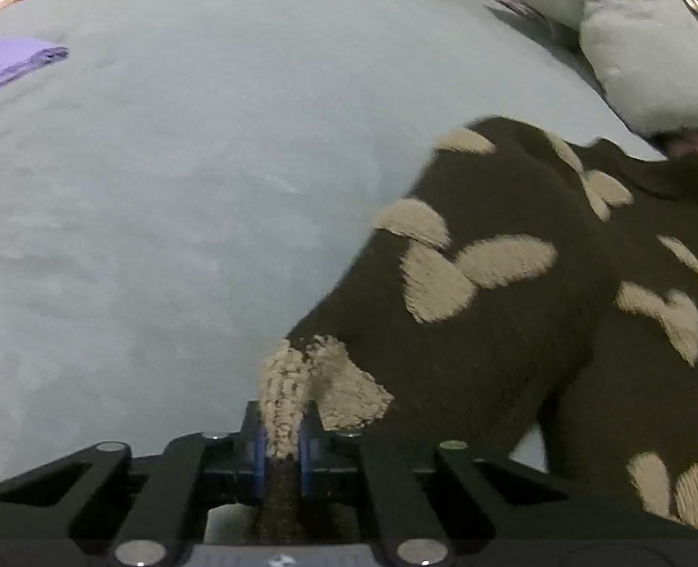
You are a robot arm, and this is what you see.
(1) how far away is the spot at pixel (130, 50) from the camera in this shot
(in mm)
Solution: 439 millimeters
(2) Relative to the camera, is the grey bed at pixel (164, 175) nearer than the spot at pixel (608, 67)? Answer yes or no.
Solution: Yes
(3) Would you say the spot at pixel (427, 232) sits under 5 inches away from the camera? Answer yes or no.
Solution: No
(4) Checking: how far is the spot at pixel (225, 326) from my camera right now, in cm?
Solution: 21.5 centimeters
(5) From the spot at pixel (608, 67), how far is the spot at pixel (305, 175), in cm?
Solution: 65.8 centimeters
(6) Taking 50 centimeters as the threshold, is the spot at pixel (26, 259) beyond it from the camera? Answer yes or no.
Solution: No
